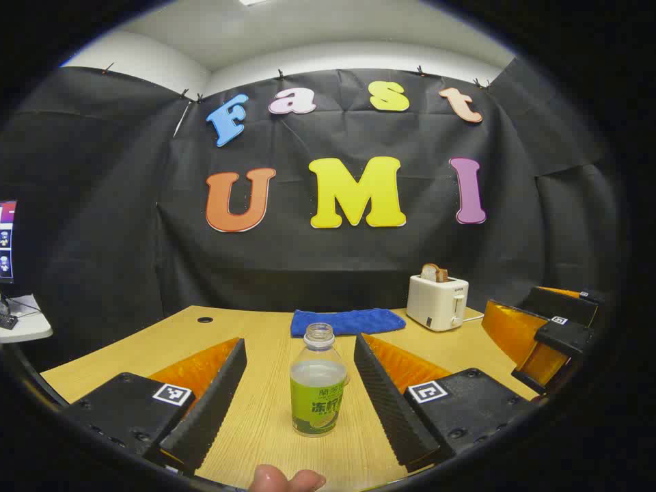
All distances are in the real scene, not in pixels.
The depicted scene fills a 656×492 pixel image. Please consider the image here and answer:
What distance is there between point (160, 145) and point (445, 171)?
128.1 centimetres

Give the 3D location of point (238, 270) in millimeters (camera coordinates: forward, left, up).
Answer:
(686, 301, -93)

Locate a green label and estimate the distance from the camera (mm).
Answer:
(318,383), 151 mm

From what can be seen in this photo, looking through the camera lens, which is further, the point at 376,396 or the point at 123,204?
the point at 123,204

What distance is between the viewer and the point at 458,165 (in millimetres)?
707

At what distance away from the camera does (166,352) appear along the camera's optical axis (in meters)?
0.322

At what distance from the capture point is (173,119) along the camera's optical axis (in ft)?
2.572

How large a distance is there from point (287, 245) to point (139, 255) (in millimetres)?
580

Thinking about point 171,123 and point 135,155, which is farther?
point 171,123

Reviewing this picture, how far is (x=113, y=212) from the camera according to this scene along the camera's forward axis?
0.506 metres

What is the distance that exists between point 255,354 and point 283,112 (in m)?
1.043

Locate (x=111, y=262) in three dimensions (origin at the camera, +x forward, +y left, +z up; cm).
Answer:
(48.1, 75.6, -6.4)

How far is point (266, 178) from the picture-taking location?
0.753 m

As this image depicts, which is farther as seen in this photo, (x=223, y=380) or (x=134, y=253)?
(x=134, y=253)

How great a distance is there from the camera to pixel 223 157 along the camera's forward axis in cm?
79.1

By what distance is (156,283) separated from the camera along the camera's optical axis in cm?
63.8

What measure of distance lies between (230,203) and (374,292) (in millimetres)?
625

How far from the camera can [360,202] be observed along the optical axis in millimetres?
718
